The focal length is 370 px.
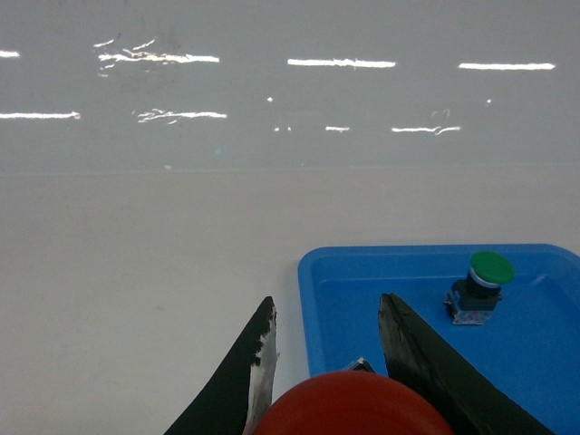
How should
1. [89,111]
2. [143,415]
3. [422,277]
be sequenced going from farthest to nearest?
[89,111] > [422,277] > [143,415]

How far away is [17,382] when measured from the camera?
0.301m

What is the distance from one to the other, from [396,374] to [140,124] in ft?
1.787

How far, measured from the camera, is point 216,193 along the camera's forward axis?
52.0 centimetres

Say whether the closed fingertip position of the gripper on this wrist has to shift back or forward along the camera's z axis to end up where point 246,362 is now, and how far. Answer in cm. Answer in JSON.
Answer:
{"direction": "back", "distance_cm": 2.8}

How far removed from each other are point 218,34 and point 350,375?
0.538 meters

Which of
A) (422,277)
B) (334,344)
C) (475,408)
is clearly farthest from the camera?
(422,277)

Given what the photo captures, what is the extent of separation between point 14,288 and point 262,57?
16.36 inches

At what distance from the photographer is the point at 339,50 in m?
0.534

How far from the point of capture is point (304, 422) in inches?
2.48

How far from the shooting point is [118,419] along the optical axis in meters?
0.285

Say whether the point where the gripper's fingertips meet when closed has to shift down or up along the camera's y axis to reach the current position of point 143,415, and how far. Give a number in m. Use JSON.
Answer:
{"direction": "down", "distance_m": 0.127}

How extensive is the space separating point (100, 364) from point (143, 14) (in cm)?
43.5

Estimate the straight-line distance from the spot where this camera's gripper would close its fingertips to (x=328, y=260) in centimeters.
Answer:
29.3

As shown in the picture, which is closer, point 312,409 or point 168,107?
point 312,409

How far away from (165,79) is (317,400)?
1.792ft

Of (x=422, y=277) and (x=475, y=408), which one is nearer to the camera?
(x=475, y=408)

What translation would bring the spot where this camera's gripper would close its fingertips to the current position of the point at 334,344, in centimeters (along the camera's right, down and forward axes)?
(2.5, 8.8, 23.9)

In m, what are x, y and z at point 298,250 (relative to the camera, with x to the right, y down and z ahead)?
(0.001, 0.029, 0.439)

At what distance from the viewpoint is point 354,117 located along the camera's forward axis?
1.882 feet

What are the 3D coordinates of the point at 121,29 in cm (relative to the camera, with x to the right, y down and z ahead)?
(-23.4, -26.3, 48.5)

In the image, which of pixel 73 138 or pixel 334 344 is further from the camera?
pixel 73 138

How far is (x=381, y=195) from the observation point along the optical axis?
1.779ft

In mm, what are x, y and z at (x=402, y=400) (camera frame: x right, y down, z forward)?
(19, 31, 65)

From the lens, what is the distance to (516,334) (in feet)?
1.192

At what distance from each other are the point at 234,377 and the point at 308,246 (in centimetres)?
37.7

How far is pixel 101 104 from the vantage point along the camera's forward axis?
0.515 m
